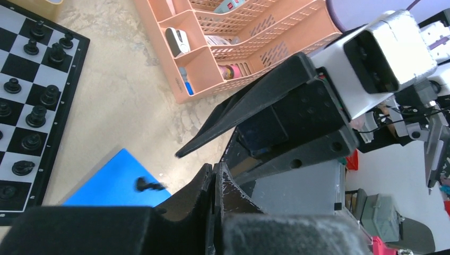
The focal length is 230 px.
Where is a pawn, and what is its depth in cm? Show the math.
Location: (35, 119)
Endpoints: (30, 126), (45, 107)
Size in pixels = √((45 − 30)² + (126 − 107)²) = 24 px
Physical size ≈ 3.0 cm
Depth = focal length × physical size / size in pixels = 230 × 3.0 / 24 = 28.8 cm
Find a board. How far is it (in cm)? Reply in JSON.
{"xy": [38, 71], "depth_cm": 30.5}
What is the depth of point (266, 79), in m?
0.17
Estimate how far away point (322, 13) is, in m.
0.55
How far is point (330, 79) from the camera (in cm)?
17.2
